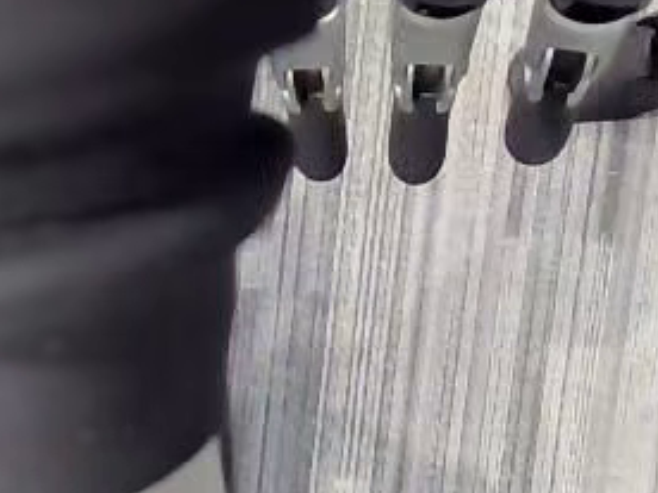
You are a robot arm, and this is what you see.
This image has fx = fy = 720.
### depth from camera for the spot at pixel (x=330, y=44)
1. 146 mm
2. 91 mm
1

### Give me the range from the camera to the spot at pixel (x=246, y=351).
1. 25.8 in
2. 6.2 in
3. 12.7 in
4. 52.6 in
1

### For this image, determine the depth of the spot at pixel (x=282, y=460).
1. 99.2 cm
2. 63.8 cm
2

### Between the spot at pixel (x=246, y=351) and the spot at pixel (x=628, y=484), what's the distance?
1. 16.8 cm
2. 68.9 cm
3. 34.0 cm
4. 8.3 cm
3

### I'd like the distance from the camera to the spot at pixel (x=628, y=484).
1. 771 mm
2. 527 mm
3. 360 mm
2

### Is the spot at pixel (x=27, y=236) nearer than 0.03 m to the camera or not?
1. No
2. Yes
1

